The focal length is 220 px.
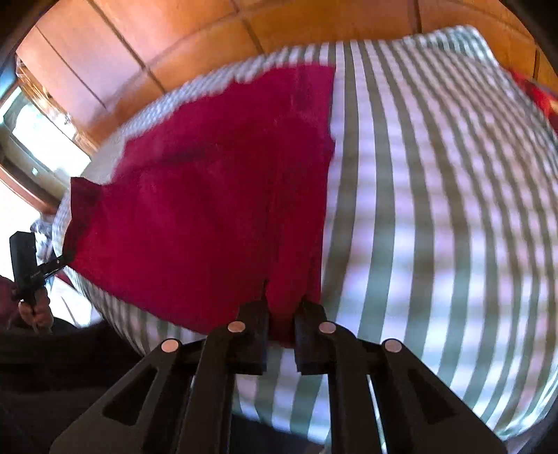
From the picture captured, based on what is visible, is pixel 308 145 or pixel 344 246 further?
pixel 308 145

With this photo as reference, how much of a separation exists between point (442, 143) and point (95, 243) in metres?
0.427

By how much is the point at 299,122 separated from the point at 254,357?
189 mm

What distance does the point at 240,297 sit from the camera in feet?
0.438

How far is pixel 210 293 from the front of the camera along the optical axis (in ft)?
0.463

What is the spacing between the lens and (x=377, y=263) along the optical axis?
0.392 ft

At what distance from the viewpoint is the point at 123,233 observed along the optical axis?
207 millimetres

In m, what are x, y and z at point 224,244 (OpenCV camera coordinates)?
(-0.040, 0.009, 0.154)

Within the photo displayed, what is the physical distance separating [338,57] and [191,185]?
32.1 centimetres

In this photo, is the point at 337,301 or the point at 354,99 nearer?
the point at 337,301

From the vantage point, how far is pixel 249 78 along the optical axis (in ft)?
1.032

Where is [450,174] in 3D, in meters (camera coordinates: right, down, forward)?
(0.134, -0.045, 0.123)

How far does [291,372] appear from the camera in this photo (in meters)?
0.110

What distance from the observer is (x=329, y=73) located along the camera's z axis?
9.23 inches

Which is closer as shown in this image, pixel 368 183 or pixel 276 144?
pixel 368 183

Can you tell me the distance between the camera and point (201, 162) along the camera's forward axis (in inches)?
8.38

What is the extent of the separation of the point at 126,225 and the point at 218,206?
0.143 metres
